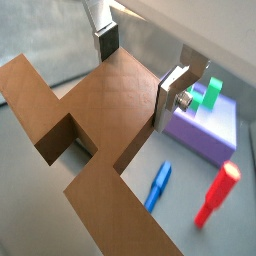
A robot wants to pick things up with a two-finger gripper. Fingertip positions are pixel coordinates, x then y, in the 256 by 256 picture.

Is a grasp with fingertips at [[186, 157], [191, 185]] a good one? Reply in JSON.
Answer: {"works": false, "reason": "misses"}

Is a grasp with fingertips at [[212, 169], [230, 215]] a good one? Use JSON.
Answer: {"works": true}

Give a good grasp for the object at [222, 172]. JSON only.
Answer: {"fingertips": [[206, 176], [234, 204]]}

